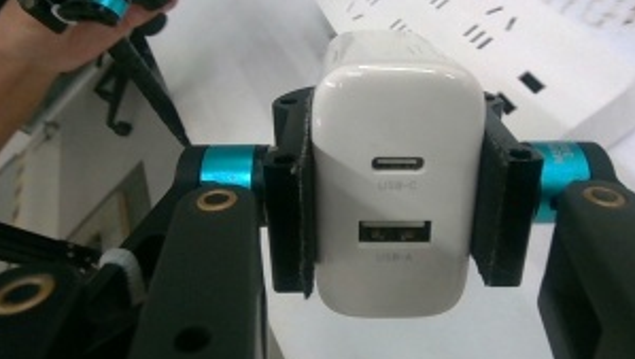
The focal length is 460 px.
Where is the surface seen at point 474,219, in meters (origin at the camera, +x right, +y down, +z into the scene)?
(0.033, 0.009, 0.097)

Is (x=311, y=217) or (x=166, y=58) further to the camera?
(x=166, y=58)

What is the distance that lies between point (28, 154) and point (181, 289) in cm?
322.7

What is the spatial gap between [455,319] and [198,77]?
32.6cm

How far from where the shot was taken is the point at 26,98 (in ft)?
1.162

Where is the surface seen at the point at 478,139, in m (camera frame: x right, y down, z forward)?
(0.032, -0.008, 0.089)

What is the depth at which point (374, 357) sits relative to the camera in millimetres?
211

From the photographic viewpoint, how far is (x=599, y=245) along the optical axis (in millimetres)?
62

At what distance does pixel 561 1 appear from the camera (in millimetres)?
227

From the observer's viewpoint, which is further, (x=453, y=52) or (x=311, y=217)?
(x=453, y=52)

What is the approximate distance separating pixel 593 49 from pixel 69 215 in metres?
2.286

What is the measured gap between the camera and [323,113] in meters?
0.089

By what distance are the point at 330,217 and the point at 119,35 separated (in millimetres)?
298

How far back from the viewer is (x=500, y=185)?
0.084 m

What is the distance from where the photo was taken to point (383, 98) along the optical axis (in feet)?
0.283

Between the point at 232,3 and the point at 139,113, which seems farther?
the point at 139,113

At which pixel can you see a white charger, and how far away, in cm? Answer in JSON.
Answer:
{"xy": [396, 183], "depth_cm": 9.2}

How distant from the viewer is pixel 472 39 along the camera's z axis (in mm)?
213
